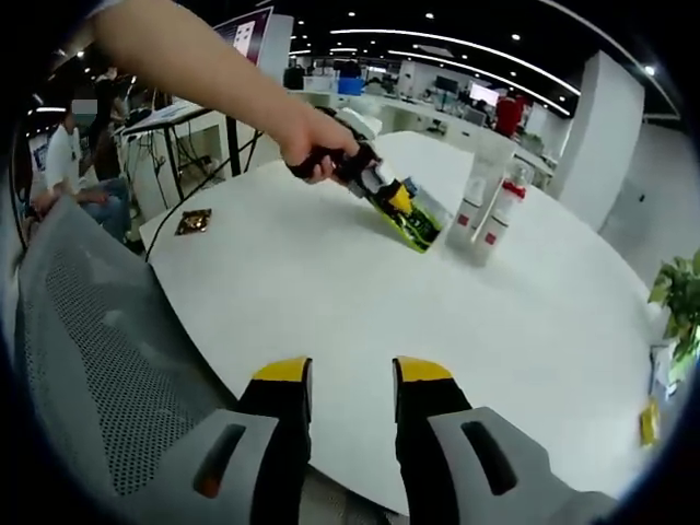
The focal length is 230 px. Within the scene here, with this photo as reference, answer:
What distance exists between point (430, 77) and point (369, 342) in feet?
20.62

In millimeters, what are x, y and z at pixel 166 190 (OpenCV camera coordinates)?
(-1333, -486, 1221)

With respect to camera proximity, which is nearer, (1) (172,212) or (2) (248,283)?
(2) (248,283)

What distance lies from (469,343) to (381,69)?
20.399ft

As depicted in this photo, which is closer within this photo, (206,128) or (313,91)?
(206,128)

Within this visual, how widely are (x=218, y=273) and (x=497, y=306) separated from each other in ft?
1.19

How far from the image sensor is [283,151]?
24.8cm

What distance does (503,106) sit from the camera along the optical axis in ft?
8.37

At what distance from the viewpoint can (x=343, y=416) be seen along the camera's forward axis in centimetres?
16.0

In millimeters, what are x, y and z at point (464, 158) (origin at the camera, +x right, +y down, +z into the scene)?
(457, -408, 800)

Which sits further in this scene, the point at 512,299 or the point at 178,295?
the point at 512,299

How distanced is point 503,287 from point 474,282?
0.187 ft

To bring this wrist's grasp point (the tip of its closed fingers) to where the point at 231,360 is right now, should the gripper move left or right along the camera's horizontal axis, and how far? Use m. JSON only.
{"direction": "left", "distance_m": 0.124}

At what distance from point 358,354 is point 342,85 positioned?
10.578 ft

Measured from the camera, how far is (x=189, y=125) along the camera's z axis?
115.9 cm

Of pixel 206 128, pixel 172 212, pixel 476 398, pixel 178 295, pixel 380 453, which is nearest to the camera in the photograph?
pixel 380 453

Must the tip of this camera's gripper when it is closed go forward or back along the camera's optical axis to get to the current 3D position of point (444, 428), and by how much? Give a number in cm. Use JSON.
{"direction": "back", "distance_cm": 7.6}

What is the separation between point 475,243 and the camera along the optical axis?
30.3cm

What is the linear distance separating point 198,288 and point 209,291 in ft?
0.06

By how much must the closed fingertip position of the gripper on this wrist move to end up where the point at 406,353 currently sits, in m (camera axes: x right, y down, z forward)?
(0.042, 0.038, 0.081)

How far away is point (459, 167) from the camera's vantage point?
676 millimetres

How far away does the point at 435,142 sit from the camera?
91.1 centimetres

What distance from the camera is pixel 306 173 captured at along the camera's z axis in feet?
0.94

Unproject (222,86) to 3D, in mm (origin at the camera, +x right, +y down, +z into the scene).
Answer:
(-123, -163, 149)

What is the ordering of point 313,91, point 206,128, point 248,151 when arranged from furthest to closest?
point 313,91 → point 248,151 → point 206,128

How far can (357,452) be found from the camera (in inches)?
5.38

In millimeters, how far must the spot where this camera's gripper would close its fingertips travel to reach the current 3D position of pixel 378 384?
82
